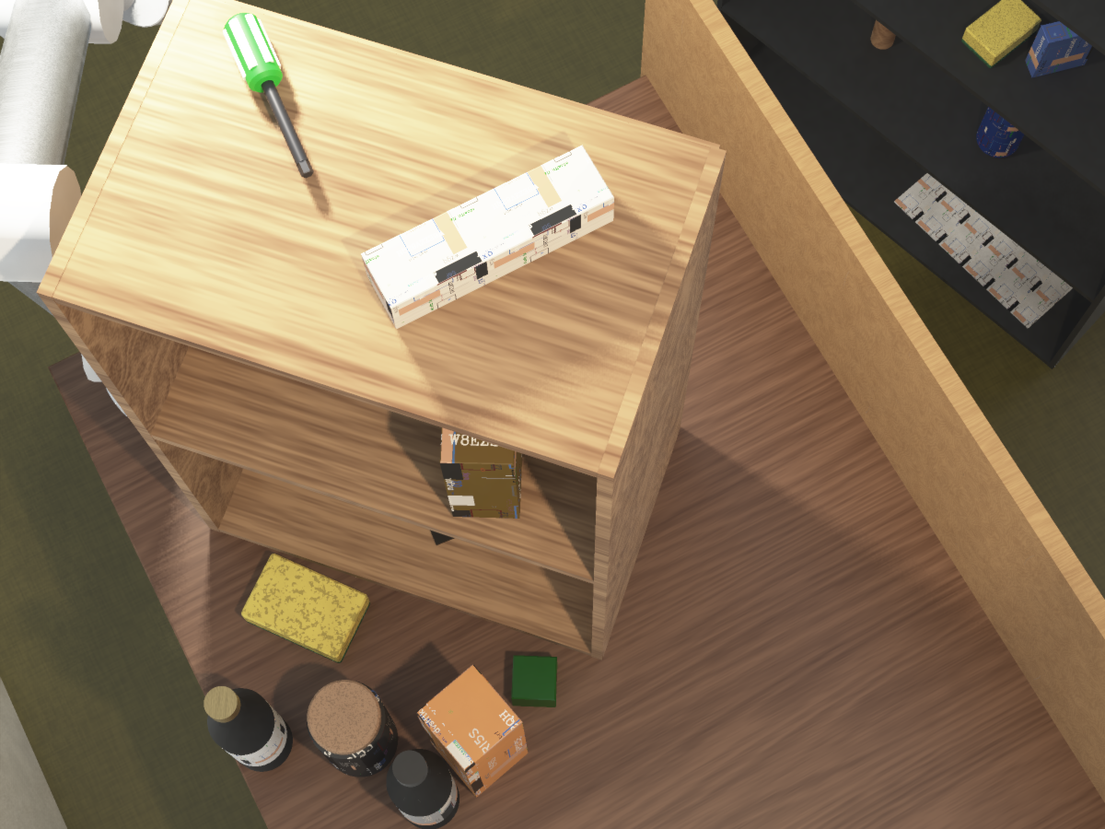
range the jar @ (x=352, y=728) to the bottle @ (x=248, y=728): 0.10 m
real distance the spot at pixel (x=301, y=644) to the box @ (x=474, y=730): 0.28 m
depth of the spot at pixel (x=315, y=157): 1.33 m
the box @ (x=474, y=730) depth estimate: 1.64 m
